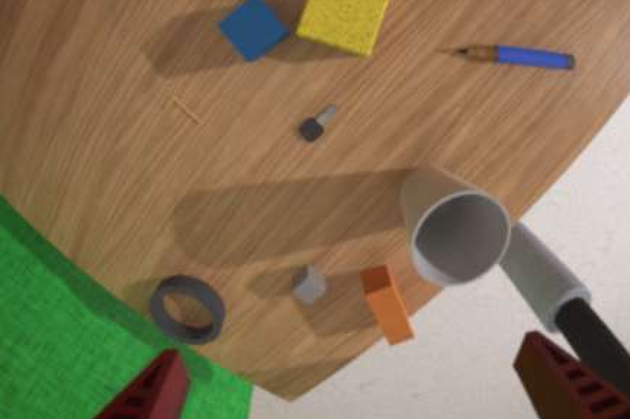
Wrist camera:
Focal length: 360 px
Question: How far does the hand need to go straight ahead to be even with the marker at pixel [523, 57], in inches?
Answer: 10.1 inches

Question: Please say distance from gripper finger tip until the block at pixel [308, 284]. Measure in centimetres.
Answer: 29.5 centimetres

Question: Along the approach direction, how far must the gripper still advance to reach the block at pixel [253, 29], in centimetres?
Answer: 23.6 centimetres

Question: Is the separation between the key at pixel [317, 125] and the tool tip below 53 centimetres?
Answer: yes

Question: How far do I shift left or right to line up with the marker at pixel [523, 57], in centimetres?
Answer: right by 19.4 centimetres

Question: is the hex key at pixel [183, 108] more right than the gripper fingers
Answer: no

